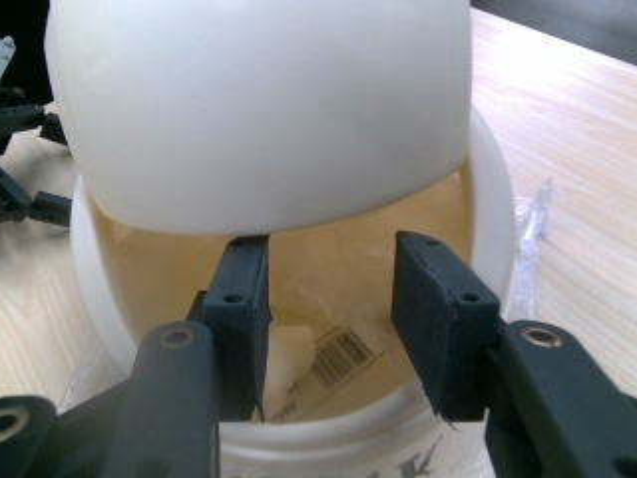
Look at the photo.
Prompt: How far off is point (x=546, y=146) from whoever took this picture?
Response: Somewhere near 14.1 inches.

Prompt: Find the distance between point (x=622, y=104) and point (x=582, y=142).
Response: About 2.7 inches apart.

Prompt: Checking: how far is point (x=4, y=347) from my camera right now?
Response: Point (x=4, y=347) sits about 10.6 inches away.

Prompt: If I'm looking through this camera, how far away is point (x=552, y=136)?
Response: I'd say 14.3 inches.

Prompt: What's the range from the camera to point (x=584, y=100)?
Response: About 15.3 inches from the camera.

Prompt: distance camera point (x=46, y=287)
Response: About 11.7 inches from the camera.

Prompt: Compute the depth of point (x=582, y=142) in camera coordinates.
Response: Depth: 14.1 inches.

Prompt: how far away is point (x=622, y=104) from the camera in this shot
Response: The camera is 15.1 inches from point (x=622, y=104).

